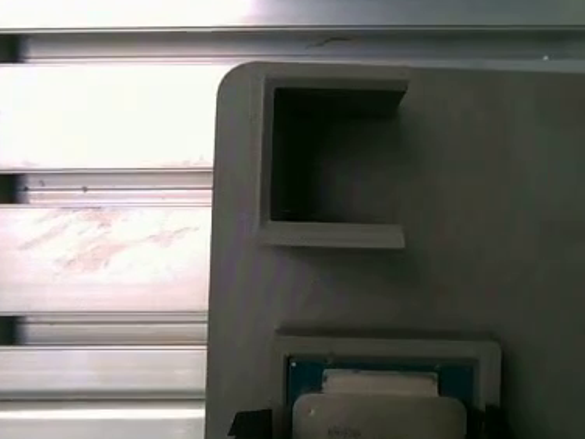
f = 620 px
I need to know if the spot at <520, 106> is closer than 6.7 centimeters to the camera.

no

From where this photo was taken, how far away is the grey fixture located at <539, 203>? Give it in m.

0.163 meters

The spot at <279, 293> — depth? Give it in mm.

166 millimeters

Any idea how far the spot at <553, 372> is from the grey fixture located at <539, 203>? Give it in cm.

4.6 centimeters

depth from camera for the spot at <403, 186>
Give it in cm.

16.6 centimeters

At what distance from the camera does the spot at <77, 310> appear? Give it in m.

0.178 meters

